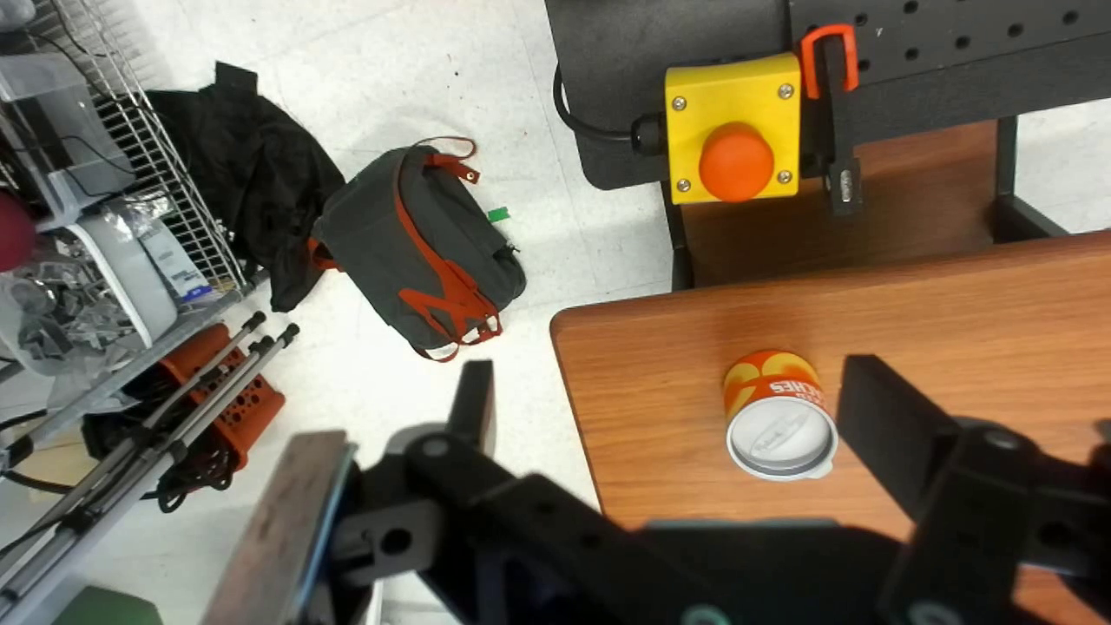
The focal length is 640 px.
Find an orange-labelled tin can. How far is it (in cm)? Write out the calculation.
Position in the image: (781, 432)
Edge pixels: (777, 351), (783, 480)
Span in pixels = √((783 − 777)² + (480 − 351)²) = 129 px
Actual span ≈ 8.6 cm
Depth = focal length × actual span ÷ span in pixels = 640 × 8.6 ÷ 129 = 42.7 cm
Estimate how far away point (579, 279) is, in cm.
140.2
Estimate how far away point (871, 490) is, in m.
0.477
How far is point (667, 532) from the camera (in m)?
0.093
